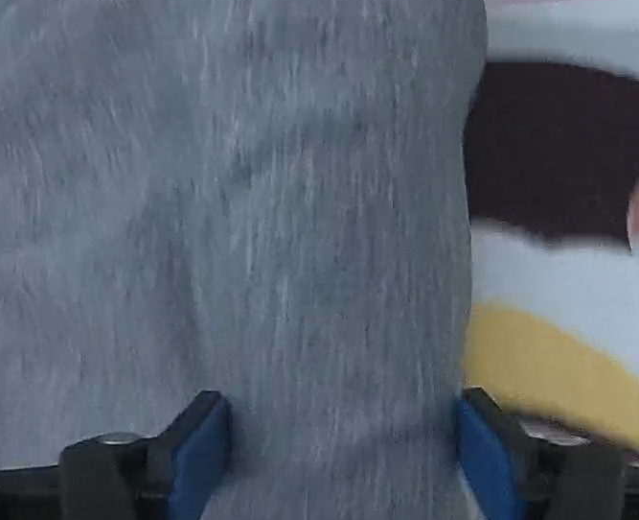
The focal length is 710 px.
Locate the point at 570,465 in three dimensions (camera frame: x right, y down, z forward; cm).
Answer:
(3.3, 2.7, 8.8)

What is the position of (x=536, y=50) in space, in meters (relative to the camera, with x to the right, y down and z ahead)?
(0.082, -0.079, 0.253)

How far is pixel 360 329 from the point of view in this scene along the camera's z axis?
0.13 m

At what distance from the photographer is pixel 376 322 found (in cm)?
13.4

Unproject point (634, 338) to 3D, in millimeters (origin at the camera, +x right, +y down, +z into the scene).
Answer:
(88, 22, 186)

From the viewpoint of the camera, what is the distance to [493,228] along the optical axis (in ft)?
0.71

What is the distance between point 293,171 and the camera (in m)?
0.14

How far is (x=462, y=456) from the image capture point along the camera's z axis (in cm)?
12.2

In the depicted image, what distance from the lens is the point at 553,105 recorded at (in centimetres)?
23.7

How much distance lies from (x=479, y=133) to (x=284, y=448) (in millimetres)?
147

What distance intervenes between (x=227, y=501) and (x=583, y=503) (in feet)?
0.25

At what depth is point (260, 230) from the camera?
14.5 centimetres

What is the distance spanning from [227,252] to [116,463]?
6.2 cm

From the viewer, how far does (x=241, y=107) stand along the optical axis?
148 mm

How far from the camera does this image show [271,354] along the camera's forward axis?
13.5cm

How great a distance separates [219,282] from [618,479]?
3.57 inches
